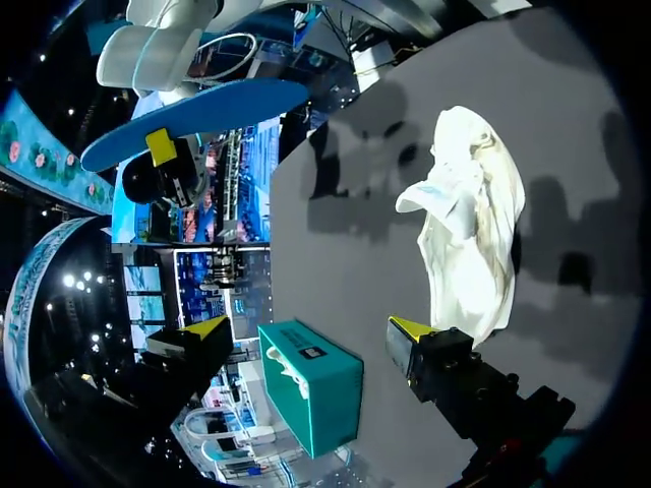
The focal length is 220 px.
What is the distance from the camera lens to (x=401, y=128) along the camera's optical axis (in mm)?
322

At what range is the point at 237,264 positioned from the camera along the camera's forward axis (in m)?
5.660

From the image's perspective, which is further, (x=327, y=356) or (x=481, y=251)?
(x=327, y=356)

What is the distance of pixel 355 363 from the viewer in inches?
16.44

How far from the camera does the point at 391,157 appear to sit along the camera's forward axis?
1.149 feet

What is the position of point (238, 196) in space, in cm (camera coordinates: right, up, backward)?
(-90.5, 52.7, -227.4)

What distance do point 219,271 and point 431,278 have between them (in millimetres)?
6386

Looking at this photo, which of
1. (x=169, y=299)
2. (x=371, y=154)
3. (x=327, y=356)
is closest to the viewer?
(x=371, y=154)

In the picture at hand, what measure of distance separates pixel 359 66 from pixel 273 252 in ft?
2.971

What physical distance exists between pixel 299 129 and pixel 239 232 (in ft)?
4.732

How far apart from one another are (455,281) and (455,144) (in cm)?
14.5

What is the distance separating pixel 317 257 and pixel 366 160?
294 millimetres

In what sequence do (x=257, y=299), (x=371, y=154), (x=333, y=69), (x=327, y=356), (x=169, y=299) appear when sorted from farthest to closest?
(x=169, y=299) → (x=257, y=299) → (x=333, y=69) → (x=327, y=356) → (x=371, y=154)

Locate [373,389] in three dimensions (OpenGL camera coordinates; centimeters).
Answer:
(12.1, -32.3, -38.4)

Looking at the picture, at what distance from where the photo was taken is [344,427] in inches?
15.35

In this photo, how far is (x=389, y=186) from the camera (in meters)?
0.362

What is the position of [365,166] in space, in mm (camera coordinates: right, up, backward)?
(95, 157, -411)

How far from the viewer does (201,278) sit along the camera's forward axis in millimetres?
5878

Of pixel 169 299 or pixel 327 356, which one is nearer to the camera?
pixel 327 356

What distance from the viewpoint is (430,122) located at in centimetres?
26.8

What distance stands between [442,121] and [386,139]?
16.4 centimetres

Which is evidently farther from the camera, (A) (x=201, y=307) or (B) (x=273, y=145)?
(A) (x=201, y=307)

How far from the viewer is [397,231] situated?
0.351m
